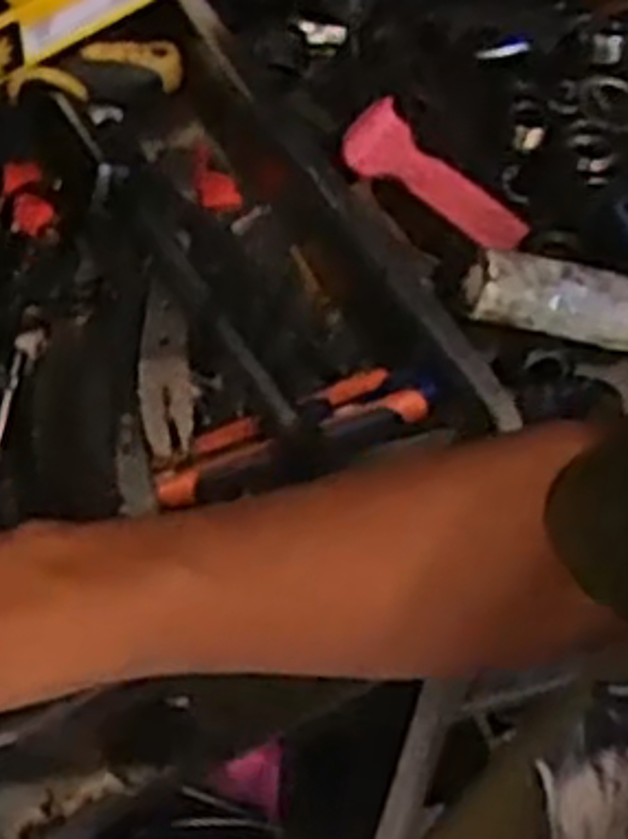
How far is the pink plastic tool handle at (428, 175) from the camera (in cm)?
81.7
